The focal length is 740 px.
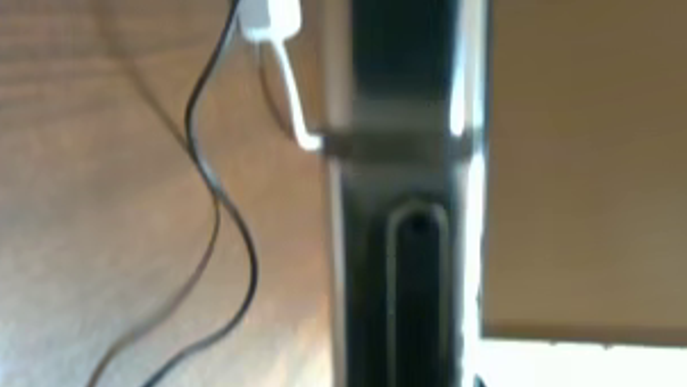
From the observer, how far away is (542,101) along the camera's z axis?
2.839 feet

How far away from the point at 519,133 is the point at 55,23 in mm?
637

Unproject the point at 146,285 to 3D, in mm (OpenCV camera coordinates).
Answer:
(-102, 48, 407)

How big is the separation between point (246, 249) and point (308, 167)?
0.127m

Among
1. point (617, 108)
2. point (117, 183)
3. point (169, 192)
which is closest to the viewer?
point (117, 183)

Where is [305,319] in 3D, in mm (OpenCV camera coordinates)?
(-27, 99, 599)

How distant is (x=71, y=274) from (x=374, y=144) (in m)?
0.324

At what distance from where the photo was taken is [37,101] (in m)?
0.337

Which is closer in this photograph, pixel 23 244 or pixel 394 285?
pixel 394 285

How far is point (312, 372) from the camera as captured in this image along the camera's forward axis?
2.000 feet

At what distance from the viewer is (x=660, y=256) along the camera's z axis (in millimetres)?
858

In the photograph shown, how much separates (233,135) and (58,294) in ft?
0.611

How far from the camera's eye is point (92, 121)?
370mm

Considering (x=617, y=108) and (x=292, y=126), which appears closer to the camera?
(x=292, y=126)

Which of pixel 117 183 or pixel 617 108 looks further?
pixel 617 108

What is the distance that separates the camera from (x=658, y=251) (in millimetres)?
858

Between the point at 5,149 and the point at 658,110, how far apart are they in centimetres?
71.6

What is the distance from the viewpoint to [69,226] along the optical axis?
1.156 feet

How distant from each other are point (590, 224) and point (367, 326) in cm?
87.0

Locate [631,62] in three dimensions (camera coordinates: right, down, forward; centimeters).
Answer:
(33.5, -15.2, 82.0)

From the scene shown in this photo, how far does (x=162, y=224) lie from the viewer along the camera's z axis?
422mm

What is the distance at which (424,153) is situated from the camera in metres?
0.056

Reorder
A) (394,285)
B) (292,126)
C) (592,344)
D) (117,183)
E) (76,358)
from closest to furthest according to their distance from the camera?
(394,285)
(76,358)
(117,183)
(292,126)
(592,344)
